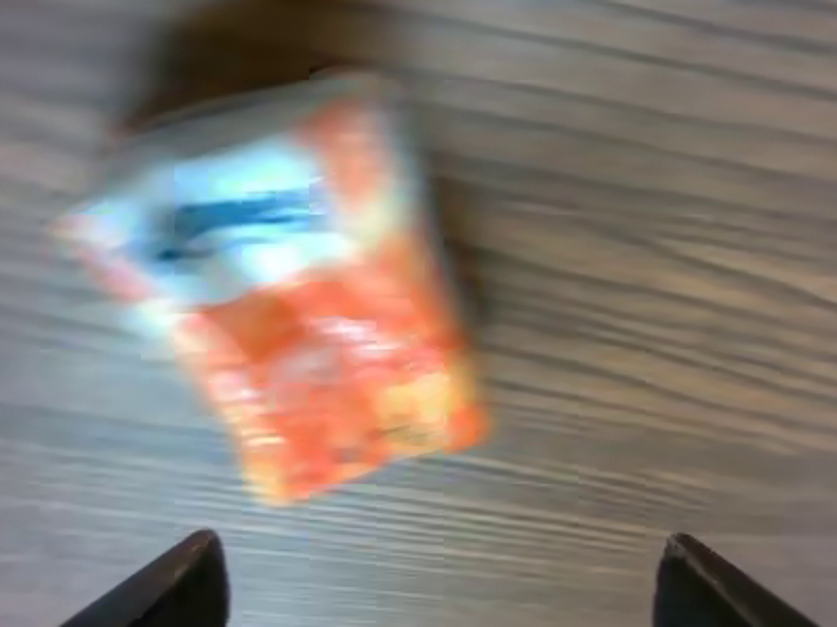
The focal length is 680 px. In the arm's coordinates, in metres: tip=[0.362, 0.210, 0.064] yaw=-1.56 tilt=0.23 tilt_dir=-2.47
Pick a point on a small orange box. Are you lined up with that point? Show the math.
Small orange box: at (299, 293)
Where the gripper would land: (409, 394)
Error right in the image ≈ -0.018 m
Error up in the image ≈ 0.022 m
Image right, in the arm's axes = (cos(yaw), sin(yaw)) = (cos(-1.56), sin(-1.56)) = (0.011, -1.000)
Image up, in the arm's axes = (-sin(yaw), cos(yaw)) = (1.000, 0.011)
Move = error right · image right + error up · image up = -0.018 · (0.011, -1.000) + 0.022 · (1.000, 0.011) = (0.022, 0.018) m
New position = tip + move = (0.362, 0.210) + (0.022, 0.018) = (0.384, 0.228) m
Length of the move = √(0.022² + 0.018²) = 0.028 m
Lined up (within 0.02 m)? 0.028 ≥ 0.02, so no
